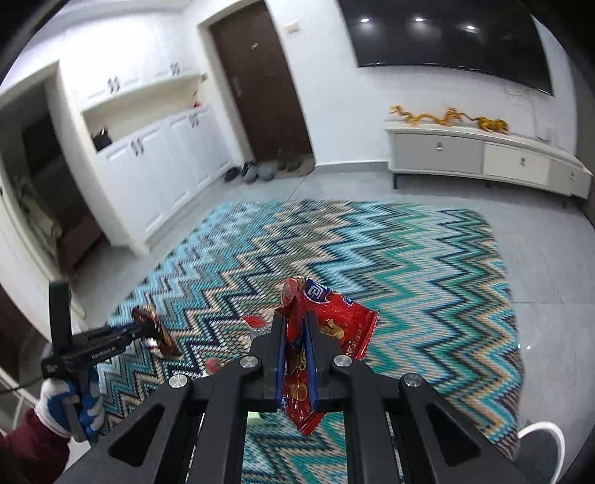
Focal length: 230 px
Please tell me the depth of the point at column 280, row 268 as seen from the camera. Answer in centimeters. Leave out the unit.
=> 32.0
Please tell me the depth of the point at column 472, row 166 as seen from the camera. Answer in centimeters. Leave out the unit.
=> 100.3
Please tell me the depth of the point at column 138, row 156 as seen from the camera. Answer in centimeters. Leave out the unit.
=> 140.9
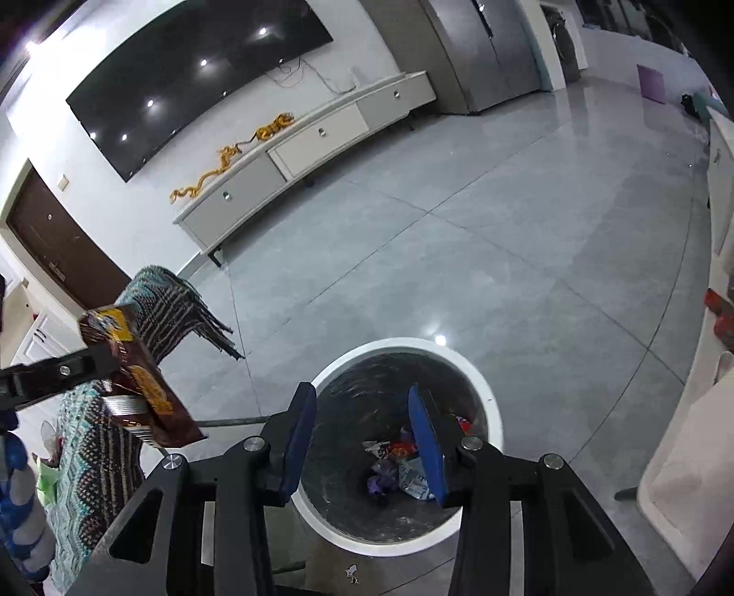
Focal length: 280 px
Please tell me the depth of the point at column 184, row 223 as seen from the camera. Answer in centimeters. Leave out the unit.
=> 125.9
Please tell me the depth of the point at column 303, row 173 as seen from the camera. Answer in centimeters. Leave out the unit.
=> 144.1
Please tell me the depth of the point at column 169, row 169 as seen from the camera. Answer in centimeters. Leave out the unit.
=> 123.7
